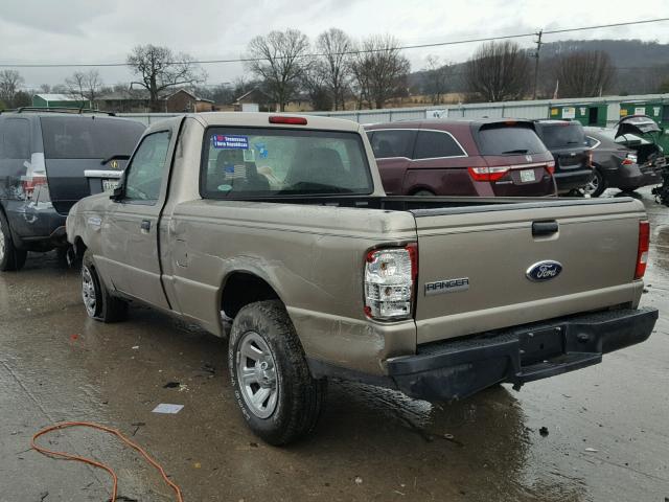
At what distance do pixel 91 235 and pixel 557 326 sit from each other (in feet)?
13.5

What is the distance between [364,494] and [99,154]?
6.11 meters

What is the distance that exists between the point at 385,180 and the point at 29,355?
5456mm

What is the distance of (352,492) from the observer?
299cm

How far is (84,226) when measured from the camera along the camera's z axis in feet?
18.4

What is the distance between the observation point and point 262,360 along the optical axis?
3.40 metres

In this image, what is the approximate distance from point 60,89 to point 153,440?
7354 cm

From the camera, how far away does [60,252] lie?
9281 mm

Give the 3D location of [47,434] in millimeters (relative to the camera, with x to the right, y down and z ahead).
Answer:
(-1720, 1100, 3566)

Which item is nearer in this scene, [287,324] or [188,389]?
[287,324]

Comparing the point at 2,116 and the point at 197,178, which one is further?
the point at 2,116

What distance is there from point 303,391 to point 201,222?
127 cm

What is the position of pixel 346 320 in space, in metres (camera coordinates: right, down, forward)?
(0.06, 0.32, 2.75)

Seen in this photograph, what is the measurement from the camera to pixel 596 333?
10.3ft

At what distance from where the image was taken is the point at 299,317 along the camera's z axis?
9.80ft

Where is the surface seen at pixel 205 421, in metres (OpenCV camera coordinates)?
(-0.81, 1.08, 3.74)

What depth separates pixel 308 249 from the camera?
114 inches

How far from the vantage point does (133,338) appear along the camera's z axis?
5402 mm

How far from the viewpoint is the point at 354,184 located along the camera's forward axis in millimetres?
4738

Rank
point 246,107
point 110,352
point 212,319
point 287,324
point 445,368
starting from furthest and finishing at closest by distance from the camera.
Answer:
point 246,107, point 110,352, point 212,319, point 287,324, point 445,368

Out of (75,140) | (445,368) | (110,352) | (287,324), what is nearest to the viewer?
(445,368)

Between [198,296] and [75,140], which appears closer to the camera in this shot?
[198,296]

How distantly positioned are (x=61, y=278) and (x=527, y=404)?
6164mm
